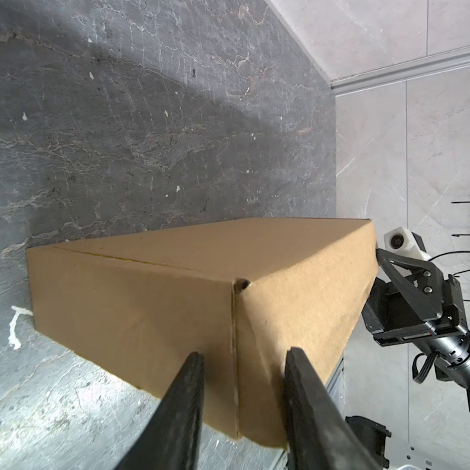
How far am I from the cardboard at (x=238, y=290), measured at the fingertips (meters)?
From the fingertips, the distance to the cardboard at (x=238, y=290) comes to 0.031m.
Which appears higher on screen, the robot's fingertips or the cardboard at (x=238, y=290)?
In the image, the cardboard at (x=238, y=290) appears higher than the robot's fingertips.
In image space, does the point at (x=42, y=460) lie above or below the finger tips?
In the 2D image, the point at (x=42, y=460) is below the finger tips.
